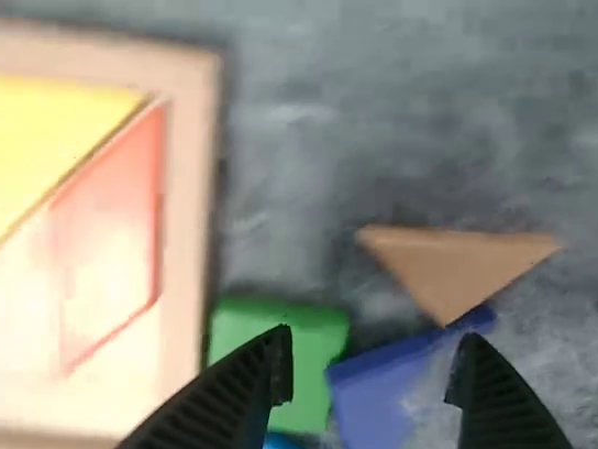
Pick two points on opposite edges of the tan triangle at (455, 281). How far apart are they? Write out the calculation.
Physical size ≈ 2.4 cm
Endpoints: (454, 320), (458, 230)
Size in the image = sqrt((458 - 454)^2 + (320 - 230)^2) = 90 px
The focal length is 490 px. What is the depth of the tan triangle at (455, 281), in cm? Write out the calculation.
Distance from the camera = focal length * physical size / size in the image = 490 * 2.4 / 90 = 13.1 cm
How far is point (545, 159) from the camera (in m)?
0.122
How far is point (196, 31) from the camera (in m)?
0.114
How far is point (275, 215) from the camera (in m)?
0.129
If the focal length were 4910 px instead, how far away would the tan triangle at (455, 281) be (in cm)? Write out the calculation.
Distance from the camera = focal length * physical size / size in the image = 4910 * 2.4 / 90 = 130.9 cm
